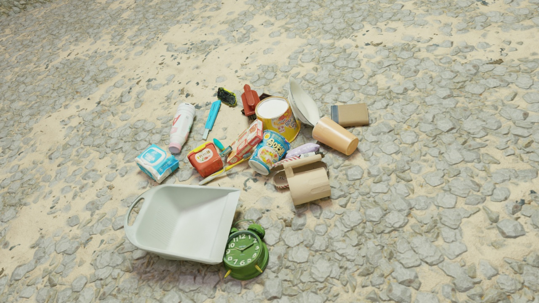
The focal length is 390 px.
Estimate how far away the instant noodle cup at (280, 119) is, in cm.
122.3
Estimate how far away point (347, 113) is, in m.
1.201
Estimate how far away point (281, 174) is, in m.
1.054
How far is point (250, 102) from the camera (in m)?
1.287
